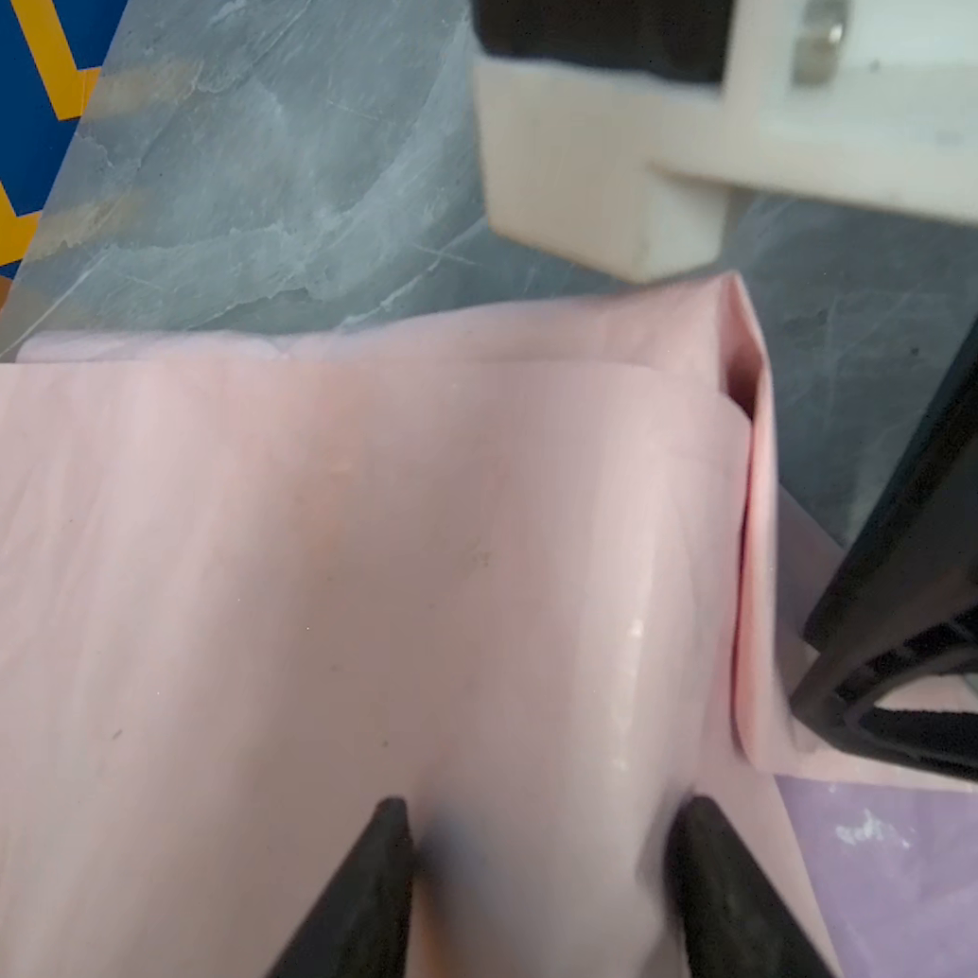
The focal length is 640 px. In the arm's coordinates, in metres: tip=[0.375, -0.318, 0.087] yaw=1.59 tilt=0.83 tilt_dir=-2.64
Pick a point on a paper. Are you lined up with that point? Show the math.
Paper: at (303, 554)
Spot straight below the gripper: (543, 841)
Gap right in the picture: about -0.045 m
Gap up in the picture: about 0.042 m
Picture right, in the arm's axes = (cos(yaw), sin(yaw)) = (cos(1.59), sin(1.59)) = (-0.019, 1.000)
Picture up, in the arm's axes = (-sin(yaw), cos(yaw)) = (-1.000, -0.019)
Move = gap right * picture right + gap up * picture up = -0.045 * (-0.019, 1.000) + 0.042 * (-1.000, -0.019) = (-0.041, -0.046) m
Goal = tip + move = (0.375, -0.318) + (-0.041, -0.046) = (0.334, -0.364) m
Distance to move = sqrt((-0.041)^2 + (-0.046)^2) = 0.062 m
Lined up (within 0.02 m)? 0.062 >= 0.02, so no
